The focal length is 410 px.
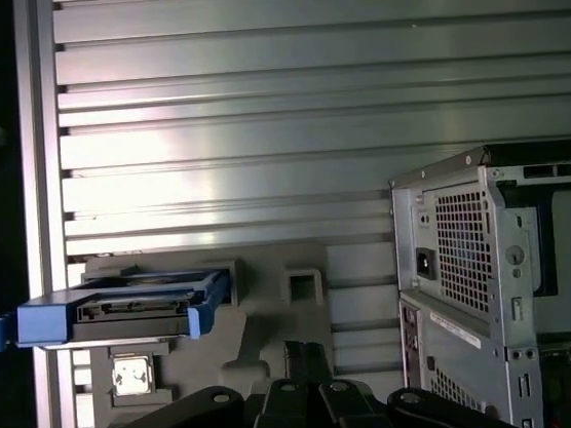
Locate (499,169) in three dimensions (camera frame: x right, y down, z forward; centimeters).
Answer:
(11.0, -2.3, 21.1)

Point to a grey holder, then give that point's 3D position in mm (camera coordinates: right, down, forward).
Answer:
[289,317], at (3, 94, 369)

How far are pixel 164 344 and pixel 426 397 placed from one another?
0.941ft

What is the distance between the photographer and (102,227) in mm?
370

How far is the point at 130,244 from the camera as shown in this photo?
371mm

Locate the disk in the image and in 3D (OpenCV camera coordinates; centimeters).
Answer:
(136, 311), at (-8.0, 5.2, 21.6)

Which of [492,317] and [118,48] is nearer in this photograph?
[492,317]

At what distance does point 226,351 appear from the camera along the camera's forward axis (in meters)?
0.364

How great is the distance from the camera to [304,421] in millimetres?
93

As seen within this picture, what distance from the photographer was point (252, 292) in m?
0.368

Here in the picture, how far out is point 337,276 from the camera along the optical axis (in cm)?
37.6

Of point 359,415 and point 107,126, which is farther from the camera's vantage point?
point 107,126

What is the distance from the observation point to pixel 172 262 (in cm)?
36.7

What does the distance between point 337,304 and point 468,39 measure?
0.916 feet

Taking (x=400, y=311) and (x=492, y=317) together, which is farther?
(x=400, y=311)

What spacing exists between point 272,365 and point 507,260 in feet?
0.765

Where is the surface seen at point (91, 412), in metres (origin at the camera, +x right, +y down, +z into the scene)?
(-0.178, 0.182, 0.366)

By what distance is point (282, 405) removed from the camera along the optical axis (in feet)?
0.333

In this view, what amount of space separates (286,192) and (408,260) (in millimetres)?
125

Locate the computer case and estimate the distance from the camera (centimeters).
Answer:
[460, 266], 27.9 centimeters
